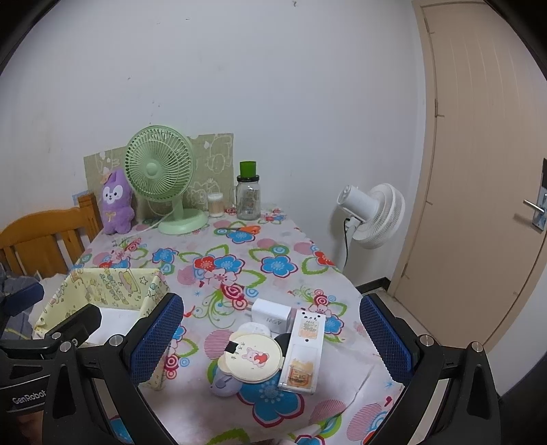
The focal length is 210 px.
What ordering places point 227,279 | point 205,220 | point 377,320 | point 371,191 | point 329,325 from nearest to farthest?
point 377,320 < point 329,325 < point 227,279 < point 205,220 < point 371,191

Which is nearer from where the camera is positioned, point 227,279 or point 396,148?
point 227,279

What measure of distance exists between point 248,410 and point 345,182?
917mm

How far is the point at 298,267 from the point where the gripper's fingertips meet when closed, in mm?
339

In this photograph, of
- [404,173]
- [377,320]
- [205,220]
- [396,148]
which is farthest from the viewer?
[404,173]

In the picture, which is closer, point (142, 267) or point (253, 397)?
point (253, 397)

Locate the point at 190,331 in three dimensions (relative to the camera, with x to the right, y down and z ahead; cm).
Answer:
(-13.0, 15.5, 29.5)

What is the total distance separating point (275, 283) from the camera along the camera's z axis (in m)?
0.411

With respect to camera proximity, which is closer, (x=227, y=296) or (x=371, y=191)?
(x=227, y=296)

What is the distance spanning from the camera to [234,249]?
1.721 ft

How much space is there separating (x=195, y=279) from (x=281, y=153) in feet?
1.863

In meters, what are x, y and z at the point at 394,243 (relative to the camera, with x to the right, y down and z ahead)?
(0.780, 0.059, 1.183)

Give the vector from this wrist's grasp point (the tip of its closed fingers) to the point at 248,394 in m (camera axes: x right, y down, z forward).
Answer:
(-0.030, 0.164, 0.079)

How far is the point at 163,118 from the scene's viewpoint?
57.4 centimetres

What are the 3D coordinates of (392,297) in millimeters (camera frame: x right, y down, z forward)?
(879, 454, 1303)

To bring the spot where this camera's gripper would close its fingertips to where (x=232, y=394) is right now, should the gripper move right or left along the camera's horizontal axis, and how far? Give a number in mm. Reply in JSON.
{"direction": "left", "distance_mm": 50}

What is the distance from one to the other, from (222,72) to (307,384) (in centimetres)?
84.5

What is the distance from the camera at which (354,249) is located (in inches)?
43.75

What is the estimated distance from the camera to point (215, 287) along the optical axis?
392 millimetres

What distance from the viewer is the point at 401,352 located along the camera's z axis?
0.204 feet

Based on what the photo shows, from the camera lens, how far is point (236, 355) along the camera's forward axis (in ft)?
0.762

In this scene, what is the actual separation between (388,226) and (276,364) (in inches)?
25.79

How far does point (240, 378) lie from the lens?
20.4 centimetres

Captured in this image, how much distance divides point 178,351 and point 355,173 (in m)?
0.943

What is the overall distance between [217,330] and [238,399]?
0.124 metres

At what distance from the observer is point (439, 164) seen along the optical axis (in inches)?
32.50

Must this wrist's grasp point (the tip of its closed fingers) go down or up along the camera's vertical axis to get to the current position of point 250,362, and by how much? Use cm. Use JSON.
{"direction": "down", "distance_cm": 12.0}
